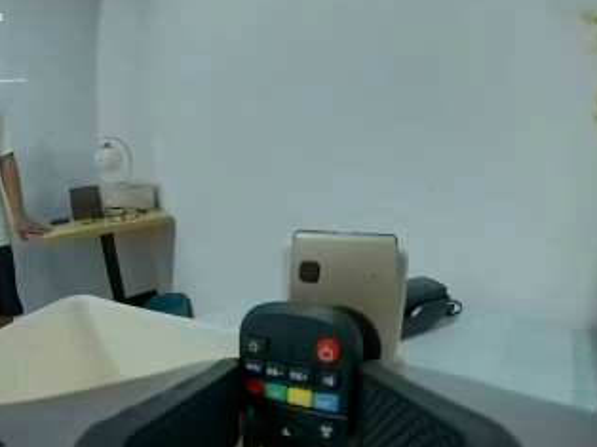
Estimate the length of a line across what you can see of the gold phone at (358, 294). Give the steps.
Physical size ≈ 4.8 cm
Edges: (287, 291), (403, 297)
Size in the image = √((403 − 287)² + (297 − 291)²) = 116 px
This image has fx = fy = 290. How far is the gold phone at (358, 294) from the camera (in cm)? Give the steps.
Depth = focal length × physical size / size in the image = 290 × 4.8 / 116 = 12.0 cm
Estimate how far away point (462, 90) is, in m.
0.378
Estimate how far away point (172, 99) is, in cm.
117.7
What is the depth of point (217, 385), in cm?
8.9
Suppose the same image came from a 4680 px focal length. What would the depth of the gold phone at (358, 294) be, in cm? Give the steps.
Depth = focal length × physical size / size in the image = 4680 × 4.8 / 116 = 193.7 cm
